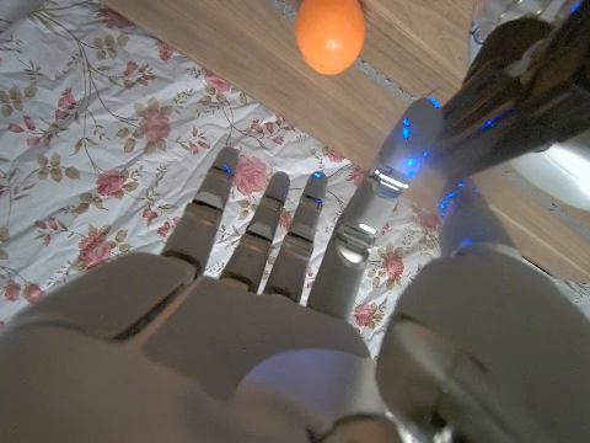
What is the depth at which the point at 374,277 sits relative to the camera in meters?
0.61

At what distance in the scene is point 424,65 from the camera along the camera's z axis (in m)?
0.33

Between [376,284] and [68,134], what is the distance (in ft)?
2.15

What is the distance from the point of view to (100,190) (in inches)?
20.55

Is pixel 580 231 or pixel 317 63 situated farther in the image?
pixel 580 231

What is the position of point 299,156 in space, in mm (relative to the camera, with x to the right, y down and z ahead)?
(12, -130, 609)

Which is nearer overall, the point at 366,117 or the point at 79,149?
the point at 366,117

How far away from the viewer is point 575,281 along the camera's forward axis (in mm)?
664

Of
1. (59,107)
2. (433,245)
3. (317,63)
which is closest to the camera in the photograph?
(317,63)

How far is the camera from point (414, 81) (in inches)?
13.89

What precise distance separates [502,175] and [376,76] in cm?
26.1

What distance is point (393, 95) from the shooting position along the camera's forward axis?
39.0cm

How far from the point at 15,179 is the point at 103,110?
0.584 feet

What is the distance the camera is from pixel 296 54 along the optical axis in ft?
1.35

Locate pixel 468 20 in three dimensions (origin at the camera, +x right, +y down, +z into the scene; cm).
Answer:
(16.7, -17.7, 26.0)

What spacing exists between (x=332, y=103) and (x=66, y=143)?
18.65 inches

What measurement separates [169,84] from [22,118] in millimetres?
244

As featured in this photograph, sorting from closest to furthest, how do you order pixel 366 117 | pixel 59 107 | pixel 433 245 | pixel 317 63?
1. pixel 317 63
2. pixel 366 117
3. pixel 59 107
4. pixel 433 245

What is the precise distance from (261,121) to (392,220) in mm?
364

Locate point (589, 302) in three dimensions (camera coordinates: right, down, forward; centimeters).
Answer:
(82.4, 20.8, 71.7)

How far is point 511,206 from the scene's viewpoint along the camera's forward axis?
501mm

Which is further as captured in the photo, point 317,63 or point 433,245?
point 433,245

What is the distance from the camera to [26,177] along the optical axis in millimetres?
502
